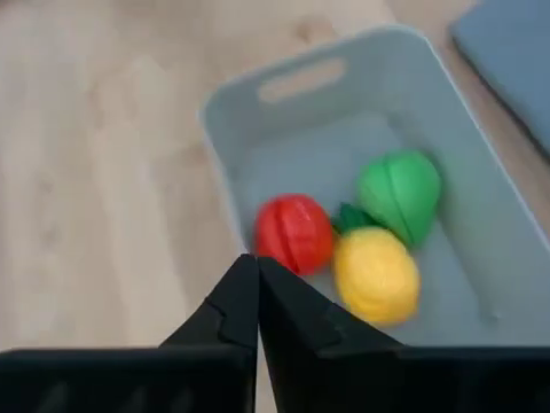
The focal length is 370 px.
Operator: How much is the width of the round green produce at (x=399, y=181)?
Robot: Around 5.1cm.
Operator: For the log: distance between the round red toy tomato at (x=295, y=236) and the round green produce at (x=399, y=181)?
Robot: Around 7.2cm.
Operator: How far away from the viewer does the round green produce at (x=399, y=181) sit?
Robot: Around 22.6cm.
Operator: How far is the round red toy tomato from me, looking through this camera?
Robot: Around 22.6cm.
